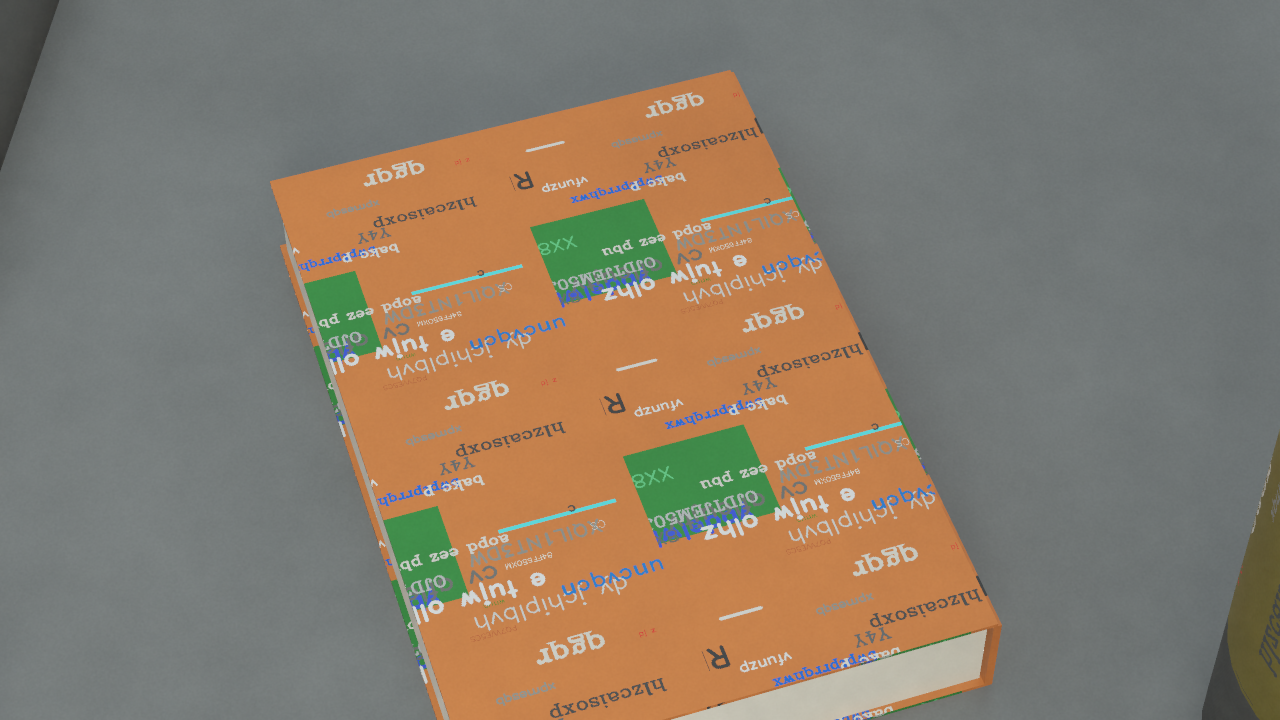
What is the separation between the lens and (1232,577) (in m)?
0.698

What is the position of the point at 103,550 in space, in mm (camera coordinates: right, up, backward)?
(-131, -46, -704)

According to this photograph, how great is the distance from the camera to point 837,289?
0.722 meters

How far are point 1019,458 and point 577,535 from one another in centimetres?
11.9

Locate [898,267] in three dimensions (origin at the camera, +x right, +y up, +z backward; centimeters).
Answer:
(6.8, 2.4, -75.9)

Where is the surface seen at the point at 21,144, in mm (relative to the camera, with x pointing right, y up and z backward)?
(-168, 59, -788)

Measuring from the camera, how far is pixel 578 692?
0.648 m

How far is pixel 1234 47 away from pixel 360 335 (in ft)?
0.876

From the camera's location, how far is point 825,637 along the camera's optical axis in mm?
657

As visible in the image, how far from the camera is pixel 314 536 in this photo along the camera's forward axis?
707 mm

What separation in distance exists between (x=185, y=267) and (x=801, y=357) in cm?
16.9

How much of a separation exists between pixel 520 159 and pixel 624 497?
11.1cm

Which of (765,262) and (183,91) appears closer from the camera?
(765,262)

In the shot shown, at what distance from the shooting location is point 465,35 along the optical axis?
0.813 metres

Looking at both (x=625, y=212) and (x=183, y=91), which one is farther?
(x=183, y=91)

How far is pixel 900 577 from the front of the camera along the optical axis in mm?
667

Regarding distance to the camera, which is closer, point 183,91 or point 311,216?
point 311,216

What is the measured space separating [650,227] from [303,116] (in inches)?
4.62

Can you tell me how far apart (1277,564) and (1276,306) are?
0.170 metres

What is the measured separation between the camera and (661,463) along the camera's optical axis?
2.255ft

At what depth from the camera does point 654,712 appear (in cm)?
64.4
